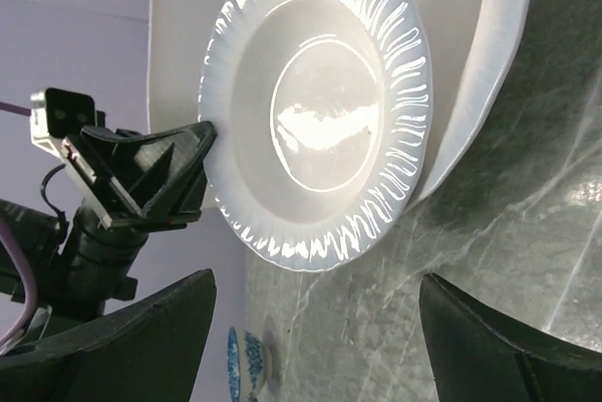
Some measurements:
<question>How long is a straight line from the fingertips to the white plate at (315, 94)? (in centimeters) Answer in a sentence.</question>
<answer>I estimate 14.2 cm.</answer>
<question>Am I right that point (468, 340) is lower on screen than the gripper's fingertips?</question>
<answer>Yes.</answer>
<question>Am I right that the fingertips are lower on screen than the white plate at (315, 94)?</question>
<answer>Yes.</answer>
